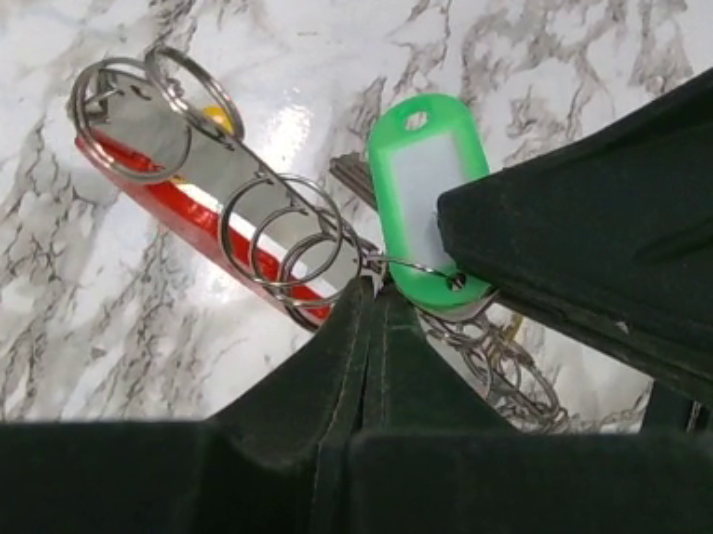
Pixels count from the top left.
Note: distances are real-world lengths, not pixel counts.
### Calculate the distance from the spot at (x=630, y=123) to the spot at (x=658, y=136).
Approximately 5 mm

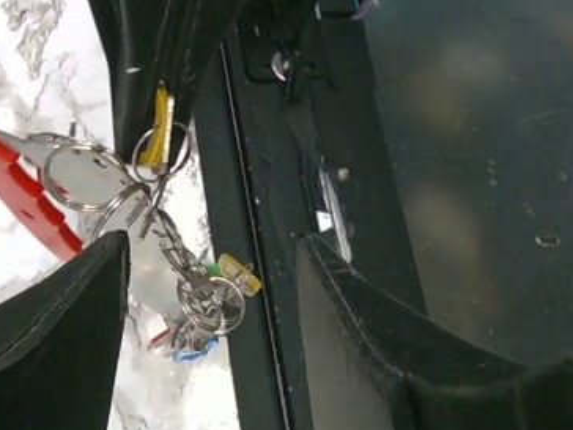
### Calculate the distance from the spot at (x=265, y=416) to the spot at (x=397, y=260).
Approximately 157 mm

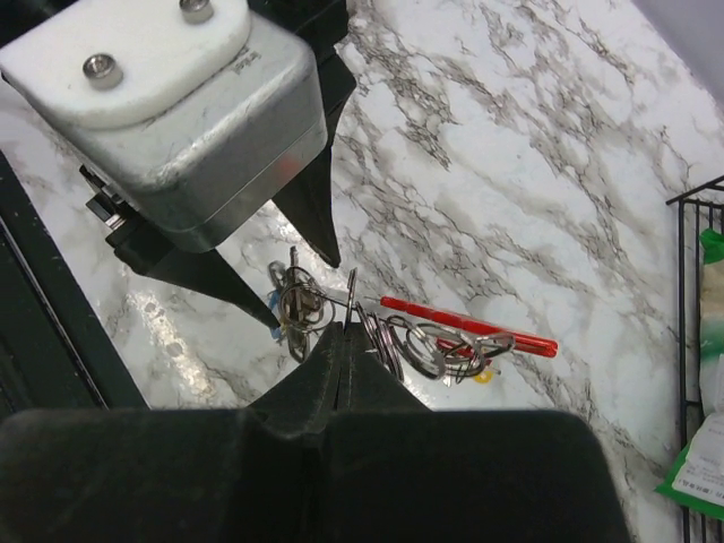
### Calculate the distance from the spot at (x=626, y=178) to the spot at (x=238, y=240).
Approximately 425 mm

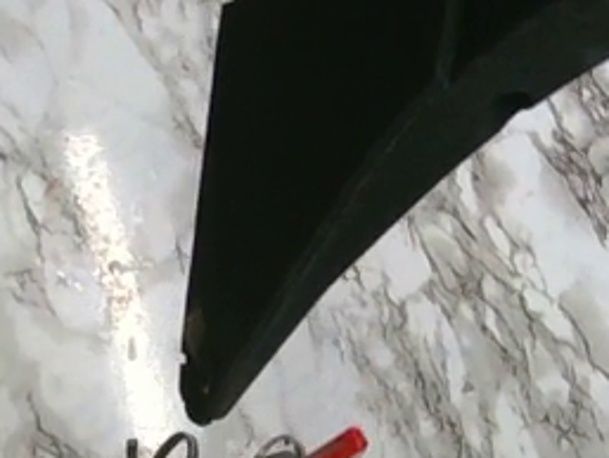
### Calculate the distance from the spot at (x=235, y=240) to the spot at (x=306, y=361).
Approximately 304 mm

